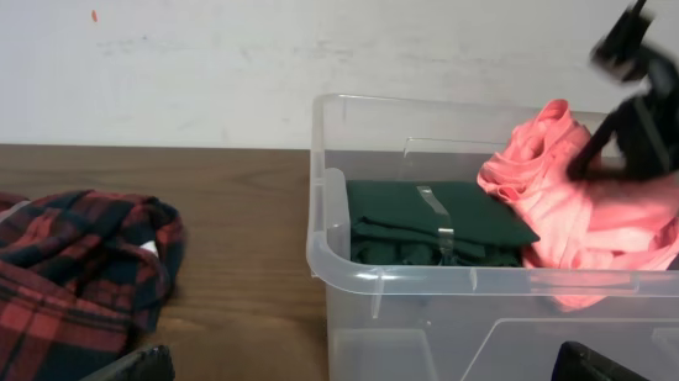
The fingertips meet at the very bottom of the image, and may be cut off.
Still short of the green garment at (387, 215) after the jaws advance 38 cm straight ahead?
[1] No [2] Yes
1

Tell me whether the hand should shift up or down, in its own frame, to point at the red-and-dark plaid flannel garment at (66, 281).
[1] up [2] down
2

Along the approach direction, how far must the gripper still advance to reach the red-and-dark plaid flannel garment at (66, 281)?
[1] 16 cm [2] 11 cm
1

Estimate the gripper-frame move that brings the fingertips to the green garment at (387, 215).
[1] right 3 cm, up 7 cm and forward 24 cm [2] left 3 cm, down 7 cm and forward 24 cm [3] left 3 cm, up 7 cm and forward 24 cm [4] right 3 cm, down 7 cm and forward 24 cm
4

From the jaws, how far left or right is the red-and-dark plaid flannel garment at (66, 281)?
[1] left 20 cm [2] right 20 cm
1

